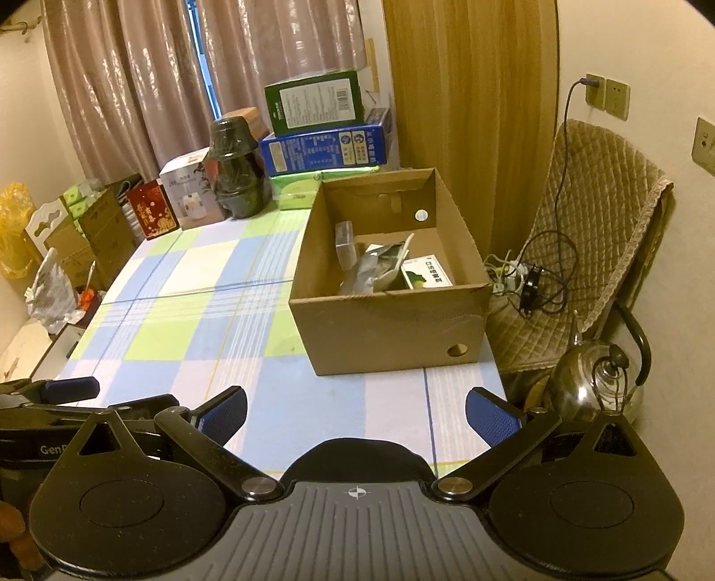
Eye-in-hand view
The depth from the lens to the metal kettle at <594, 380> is 19.8 in.
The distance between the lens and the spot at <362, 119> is 23.8 in.
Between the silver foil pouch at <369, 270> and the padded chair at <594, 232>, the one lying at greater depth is the padded chair.
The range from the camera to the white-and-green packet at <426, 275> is 17.6 in.
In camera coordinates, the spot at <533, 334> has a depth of 31.1 in.
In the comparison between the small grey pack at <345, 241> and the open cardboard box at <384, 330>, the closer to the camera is the open cardboard box.
